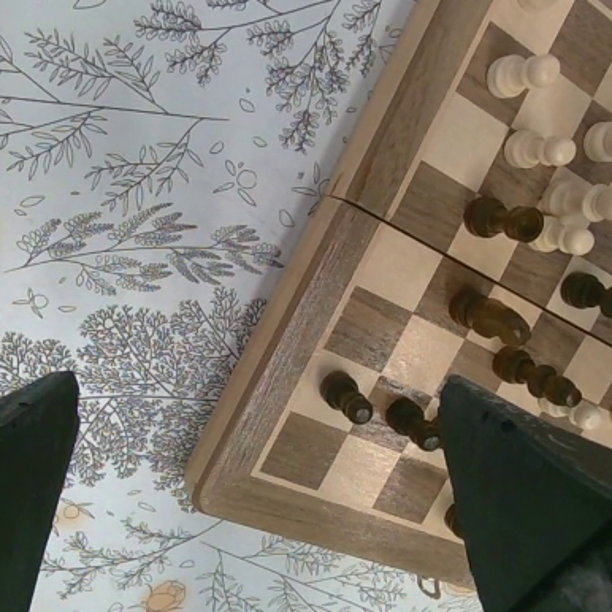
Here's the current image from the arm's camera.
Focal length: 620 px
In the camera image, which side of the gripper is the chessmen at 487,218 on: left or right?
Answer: right
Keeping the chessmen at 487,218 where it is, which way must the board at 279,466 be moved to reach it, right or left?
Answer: right
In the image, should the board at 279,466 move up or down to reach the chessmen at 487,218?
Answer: up
